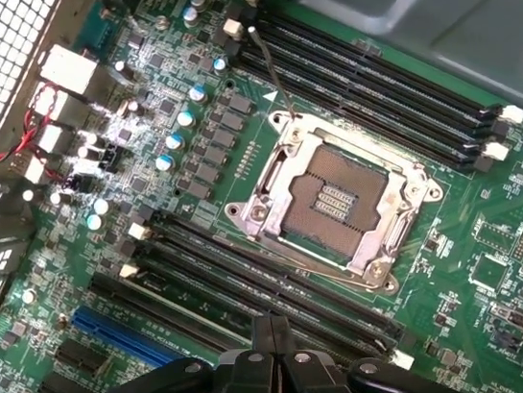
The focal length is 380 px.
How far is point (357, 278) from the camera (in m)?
0.204
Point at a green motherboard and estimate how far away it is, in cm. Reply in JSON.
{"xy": [463, 307], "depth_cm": 20.3}
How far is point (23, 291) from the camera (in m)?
0.212
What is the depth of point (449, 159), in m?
0.199
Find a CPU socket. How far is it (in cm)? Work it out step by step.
Position in the image: (333, 205)
Edge pixels: (264, 169), (405, 238)
Span in pixels = sqrt((405 - 264)**2 + (238 - 169)**2) = 157 px
Actual span ~ 8.4 cm
Depth = focal length * actual span / span in pixels = 380 * 8.4 / 157 = 20.3 cm
